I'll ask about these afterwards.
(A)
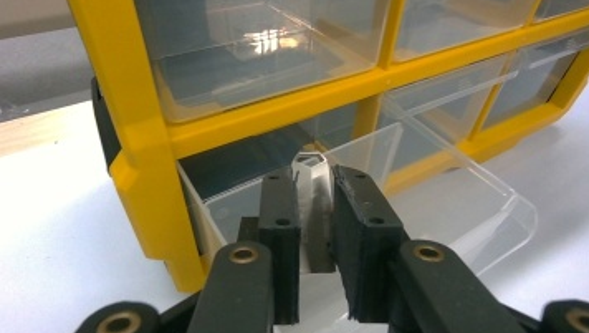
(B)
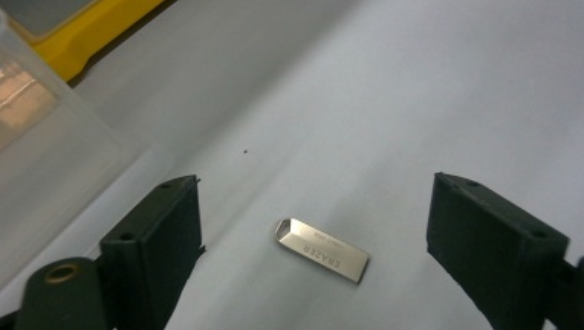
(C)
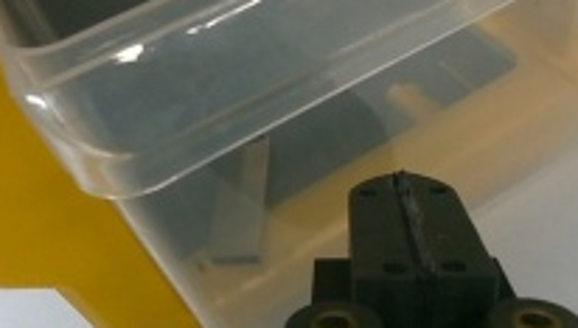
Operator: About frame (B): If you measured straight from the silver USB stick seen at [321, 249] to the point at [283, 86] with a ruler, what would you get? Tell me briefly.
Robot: approx 8 cm
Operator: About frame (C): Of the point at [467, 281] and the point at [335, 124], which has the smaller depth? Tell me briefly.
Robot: Looks like the point at [467, 281].
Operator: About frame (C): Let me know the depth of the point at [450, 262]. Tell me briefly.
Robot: Roughly 7 cm from the viewpoint.
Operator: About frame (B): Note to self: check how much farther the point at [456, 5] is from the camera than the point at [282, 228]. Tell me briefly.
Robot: By about 5 cm.
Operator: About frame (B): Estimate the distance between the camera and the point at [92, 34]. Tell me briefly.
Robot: The camera is 17 cm from the point at [92, 34].
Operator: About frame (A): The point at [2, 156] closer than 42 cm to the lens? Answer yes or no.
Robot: Yes.
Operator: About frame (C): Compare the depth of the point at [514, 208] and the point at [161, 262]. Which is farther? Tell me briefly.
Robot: I'd go with the point at [514, 208].
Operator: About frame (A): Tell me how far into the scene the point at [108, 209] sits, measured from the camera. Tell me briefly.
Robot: Its depth is about 26 cm.
